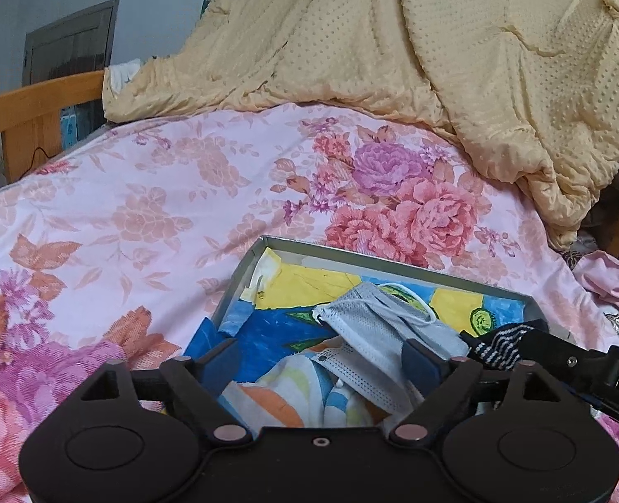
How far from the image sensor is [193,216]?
1.037ft

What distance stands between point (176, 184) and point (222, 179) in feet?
0.241

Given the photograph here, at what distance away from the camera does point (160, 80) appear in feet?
1.680

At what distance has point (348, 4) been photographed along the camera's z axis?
54.8 centimetres

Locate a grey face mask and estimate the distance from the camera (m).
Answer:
(384, 324), 0.165 m

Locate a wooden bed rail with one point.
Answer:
[37, 109]

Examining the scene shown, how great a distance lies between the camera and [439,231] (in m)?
0.426

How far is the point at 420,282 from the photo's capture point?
33.4 centimetres

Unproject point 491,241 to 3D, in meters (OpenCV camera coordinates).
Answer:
(0.283, -0.019, 0.424)

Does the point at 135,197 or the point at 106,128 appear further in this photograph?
the point at 106,128

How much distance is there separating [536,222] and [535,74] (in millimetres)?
443

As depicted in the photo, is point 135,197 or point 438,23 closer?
point 135,197

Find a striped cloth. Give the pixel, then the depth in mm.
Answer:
(277, 398), 150 mm

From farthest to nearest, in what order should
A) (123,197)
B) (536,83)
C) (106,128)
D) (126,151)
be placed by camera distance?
(536,83) > (106,128) > (126,151) > (123,197)

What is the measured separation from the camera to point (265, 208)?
371 mm

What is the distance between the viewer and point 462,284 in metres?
0.330

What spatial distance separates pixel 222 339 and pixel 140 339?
0.062 metres

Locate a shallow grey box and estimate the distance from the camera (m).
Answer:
(361, 258), 0.331 m

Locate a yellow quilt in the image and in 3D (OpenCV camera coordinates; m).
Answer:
(442, 80), at (0.269, -0.360, 0.528)

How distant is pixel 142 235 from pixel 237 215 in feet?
0.396

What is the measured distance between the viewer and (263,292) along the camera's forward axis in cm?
29.7

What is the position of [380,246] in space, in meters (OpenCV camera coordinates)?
(0.095, -0.007, 0.406)
